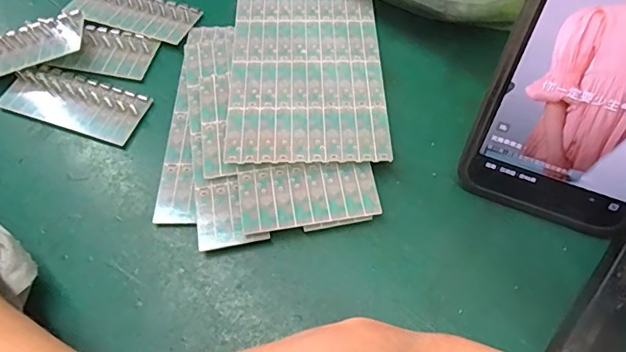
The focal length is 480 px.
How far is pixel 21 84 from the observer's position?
0.887 ft

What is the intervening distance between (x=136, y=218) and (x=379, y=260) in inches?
4.65

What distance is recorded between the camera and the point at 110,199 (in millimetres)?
240

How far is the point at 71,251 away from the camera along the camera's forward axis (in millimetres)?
227

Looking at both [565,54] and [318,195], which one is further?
[318,195]

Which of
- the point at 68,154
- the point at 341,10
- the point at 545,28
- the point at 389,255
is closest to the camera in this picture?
the point at 545,28

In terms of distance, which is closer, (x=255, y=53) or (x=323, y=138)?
(x=323, y=138)

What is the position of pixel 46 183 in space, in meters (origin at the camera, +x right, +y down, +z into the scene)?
(-0.134, 0.003, 0.245)

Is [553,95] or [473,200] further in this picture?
[473,200]

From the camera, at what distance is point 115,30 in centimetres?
28.7

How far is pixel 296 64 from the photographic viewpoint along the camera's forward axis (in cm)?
25.8

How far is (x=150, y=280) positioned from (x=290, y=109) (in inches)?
4.09

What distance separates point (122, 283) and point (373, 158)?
12.9cm

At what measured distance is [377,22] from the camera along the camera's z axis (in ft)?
0.907

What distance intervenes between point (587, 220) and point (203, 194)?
0.584ft

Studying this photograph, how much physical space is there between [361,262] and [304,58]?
11.5 centimetres

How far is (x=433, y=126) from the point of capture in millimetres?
254

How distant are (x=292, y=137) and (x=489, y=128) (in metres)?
0.091

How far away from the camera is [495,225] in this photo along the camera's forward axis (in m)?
0.226

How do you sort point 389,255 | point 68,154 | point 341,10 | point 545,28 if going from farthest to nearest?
point 341,10 → point 68,154 → point 389,255 → point 545,28

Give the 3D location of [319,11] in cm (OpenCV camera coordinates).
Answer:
(0.4, -9.7, 28.0)

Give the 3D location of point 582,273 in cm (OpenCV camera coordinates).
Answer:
(12.0, 4.3, 21.1)

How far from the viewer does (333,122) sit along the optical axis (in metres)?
0.238
